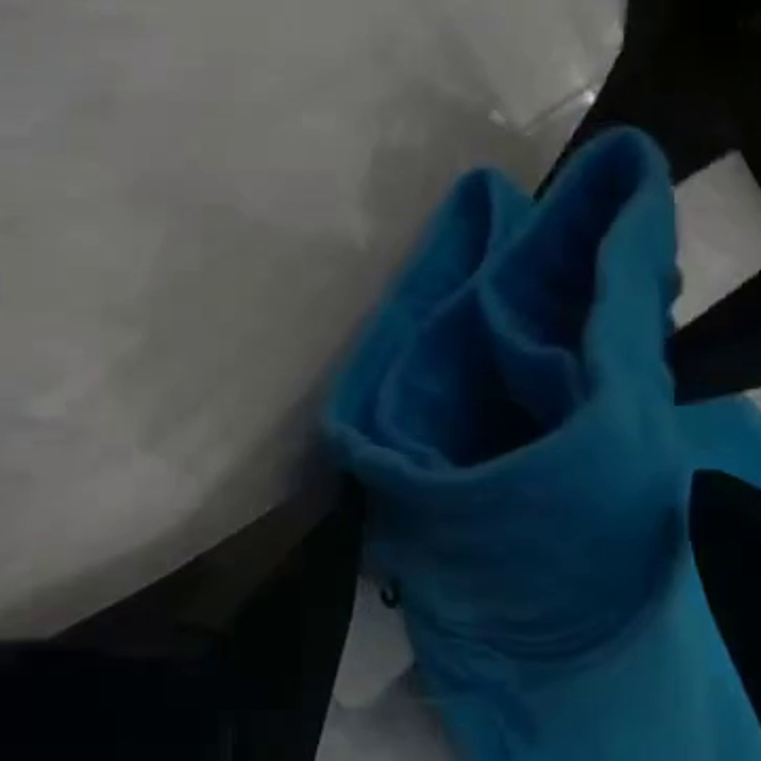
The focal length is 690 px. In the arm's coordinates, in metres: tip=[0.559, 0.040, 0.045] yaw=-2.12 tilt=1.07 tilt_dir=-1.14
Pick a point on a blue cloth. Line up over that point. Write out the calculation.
Blue cloth: pixel (514, 423)
Spot straight below the gripper: (540, 506)
Offset right in the image ≈ 0.009 m (measured in the arm's xy plane; from this camera angle, the point appears left of the landing spot)
Offset up in the image ≈ 0.020 m
Image right, in the arm's axes = (cos(yaw), sin(yaw)) = (cos(-2.12), sin(-2.12)) = (-0.522, -0.853)
Image up, in the arm's axes = (-sin(yaw), cos(yaw)) = (0.853, -0.522)
Move = offset right × image right + offset up × image up = 0.009 × (-0.522, -0.853) + 0.020 × (0.853, -0.522) = (0.012, -0.018) m
Target = tip + move = (0.559, 0.040) + (0.012, -0.018) = (0.571, 0.022) m
Distance to move = √(0.012² + (-0.018)²) = 0.022 m
Lined up before moving (within 0.02 m)? 0.022 ≥ 0.02, so no
